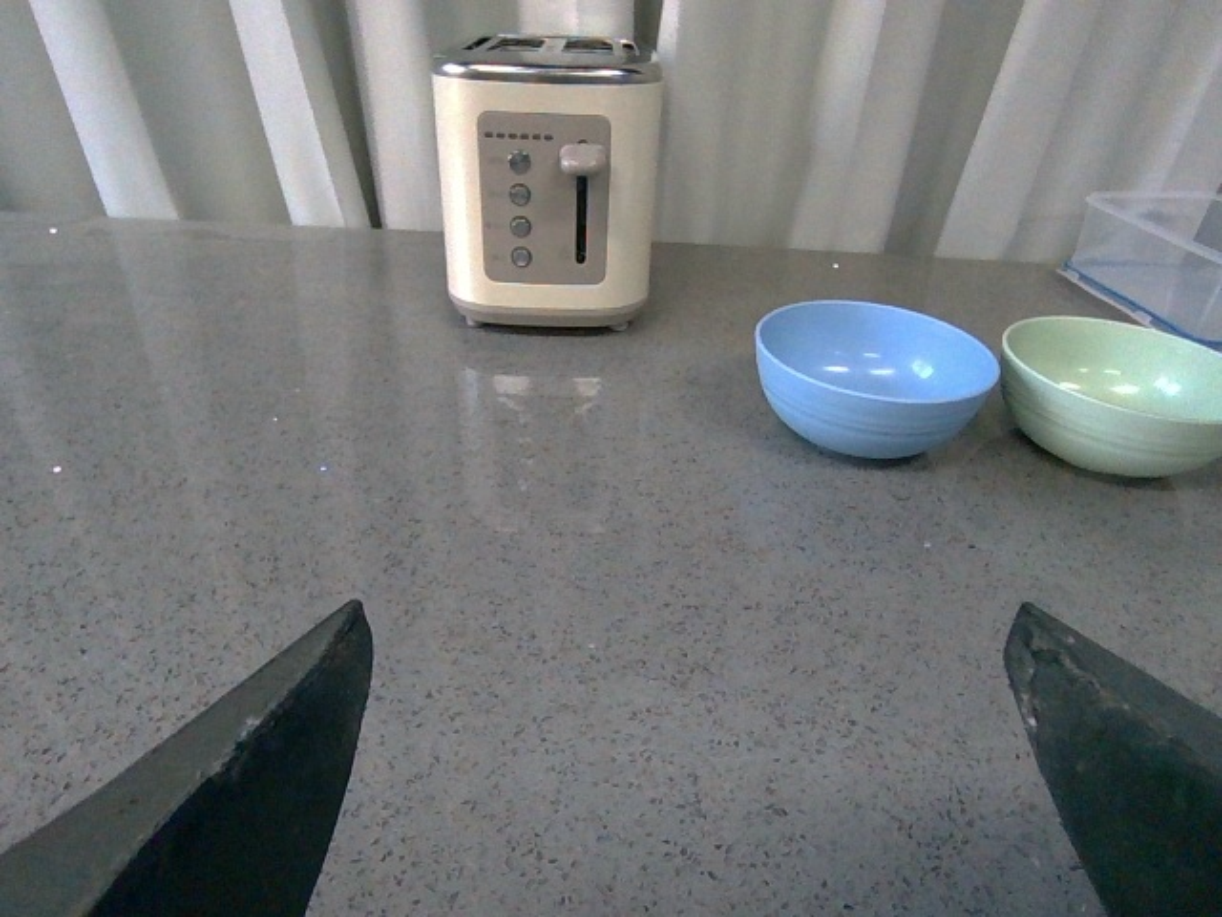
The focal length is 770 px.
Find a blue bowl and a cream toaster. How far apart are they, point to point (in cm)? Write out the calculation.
Blue bowl: pixel (837, 358), depth ≈ 48.9 cm
Cream toaster: pixel (548, 119), depth ≈ 47.3 cm
Difference across the image ≈ 23.5 cm
Depth difference = 48.9 - 47.3 = 1.6 cm
Straight-line distance = √(difference across the image² + depth difference²) = √(23.5² + 1.6²) = 23.6 cm
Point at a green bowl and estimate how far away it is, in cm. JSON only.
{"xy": [1089, 415], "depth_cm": 39.2}
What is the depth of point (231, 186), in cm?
78.6
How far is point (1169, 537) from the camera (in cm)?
38.3
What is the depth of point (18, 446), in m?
0.417
